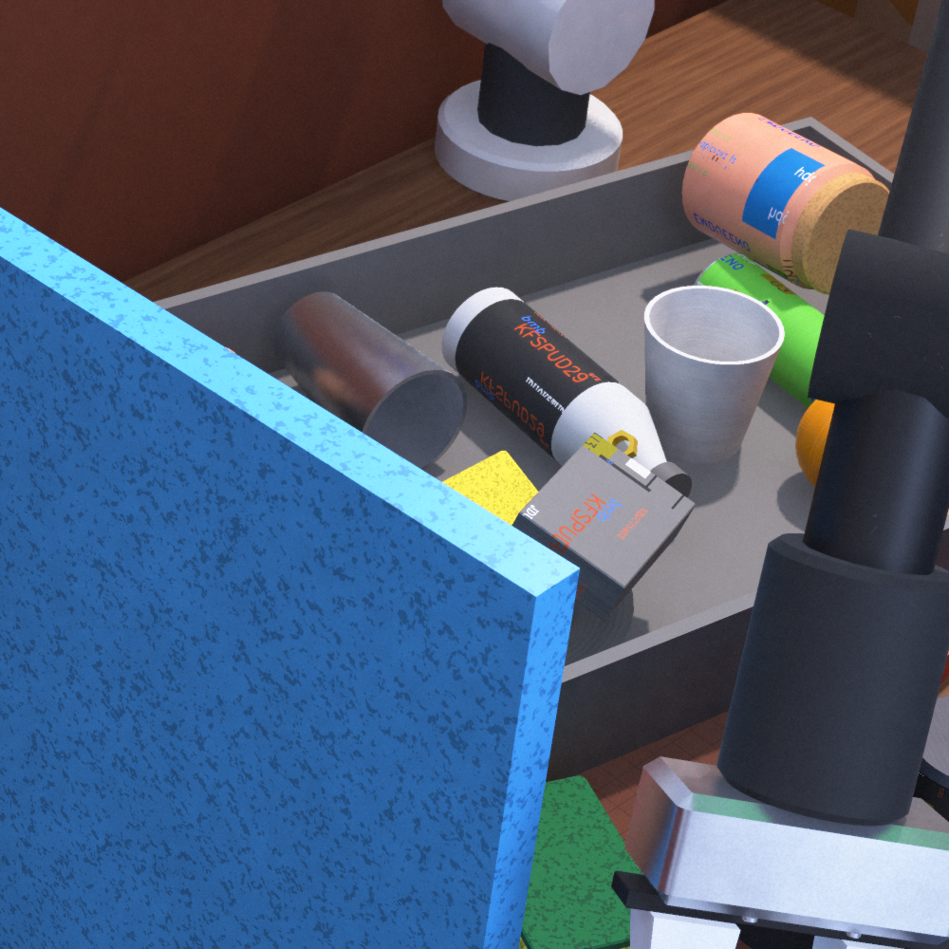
How far apart are the cup at column 703, row 391 and the box at column 604, row 521 in real space, point to point?
(a) 0.18 m (b) 0.06 m (c) 0.10 m (d) 0.32 m
(a) 0.18 m
what's the real distance the spot at column 889, row 921 to the spot at column 442, row 160
(a) 2.37 m (b) 1.17 m
(b) 1.17 m
please estimate depth for the box at column 604, row 521
(a) 1.49 m (b) 0.98 m
(a) 1.49 m
What's the as-the-crow-flies distance from the bottle at column 548, row 382 to the spot at column 828, row 118?
(a) 0.79 m (b) 0.53 m
(b) 0.53 m
How much extra depth does the spot at column 442, row 160 have over the cup at column 703, row 391?
(a) 0.30 m (b) 0.43 m
(a) 0.30 m
Which is nearest the camera out of the spot at column 261, row 277 and the spot at column 889, row 921?
(a) the spot at column 889, row 921 (b) the spot at column 261, row 277
(a) the spot at column 889, row 921
Relative to the camera, is the bottle at column 548, row 382 nearer than the spot at column 457, row 79?
(a) Yes (b) No
(a) Yes
Tell me the distance from the viewpoint to the spot at column 884, row 406.
(a) 1.55 m (b) 0.81 m
(b) 0.81 m
